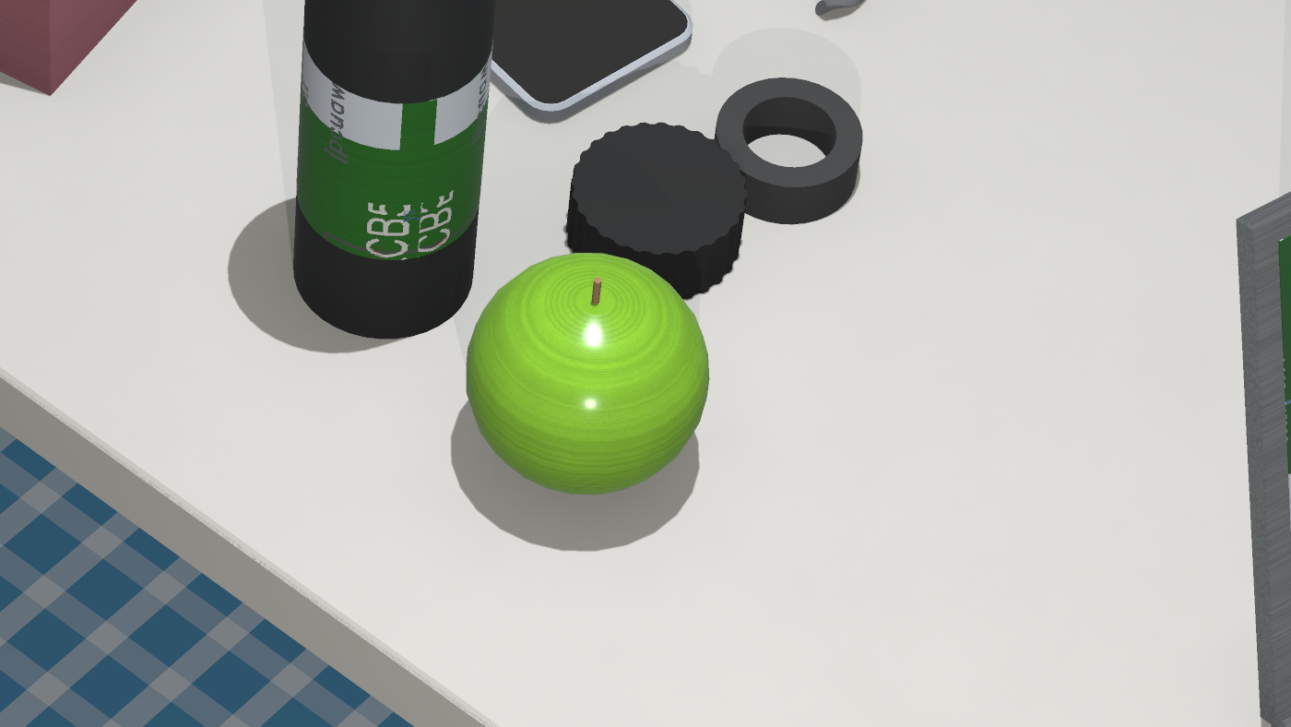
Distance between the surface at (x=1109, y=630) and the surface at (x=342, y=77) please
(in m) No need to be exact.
0.3m.
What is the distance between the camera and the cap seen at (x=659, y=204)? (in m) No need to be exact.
1.8m.
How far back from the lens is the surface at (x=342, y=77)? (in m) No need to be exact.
1.7m.
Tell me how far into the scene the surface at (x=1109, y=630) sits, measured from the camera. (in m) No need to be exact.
1.7m.
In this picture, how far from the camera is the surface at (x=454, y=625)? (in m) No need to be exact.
1.7m.
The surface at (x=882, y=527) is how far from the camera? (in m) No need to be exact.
1.7m.
